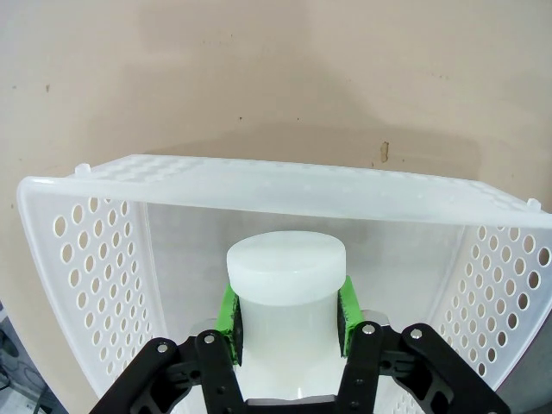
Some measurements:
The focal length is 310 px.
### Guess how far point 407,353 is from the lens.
0.091 m.

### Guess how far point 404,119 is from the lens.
0.136 m.

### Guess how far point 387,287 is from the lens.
0.175 m.

